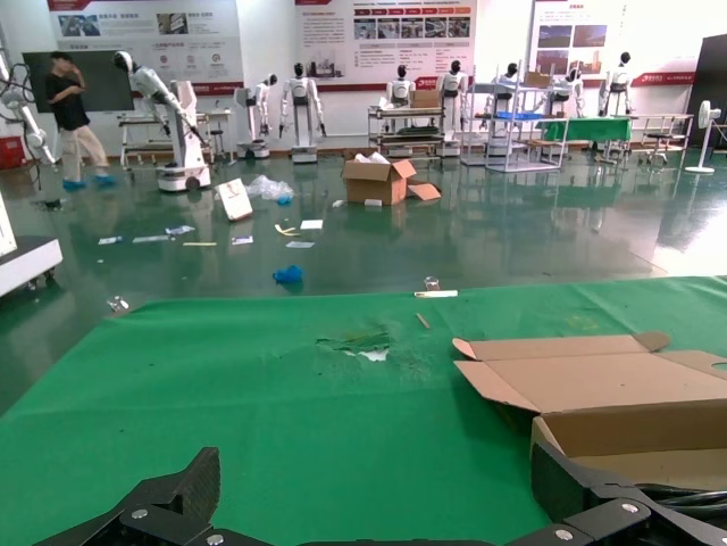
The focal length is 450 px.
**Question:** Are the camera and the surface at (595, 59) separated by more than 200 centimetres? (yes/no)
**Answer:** Yes.

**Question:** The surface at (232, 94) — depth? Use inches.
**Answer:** 217.4 inches.

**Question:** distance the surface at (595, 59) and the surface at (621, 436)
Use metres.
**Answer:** 6.289 metres.

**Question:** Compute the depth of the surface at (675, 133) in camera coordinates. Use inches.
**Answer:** 217.5 inches.

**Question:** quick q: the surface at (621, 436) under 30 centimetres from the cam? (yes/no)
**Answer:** No.

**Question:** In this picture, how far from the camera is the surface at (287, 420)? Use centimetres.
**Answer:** 49.0 centimetres.

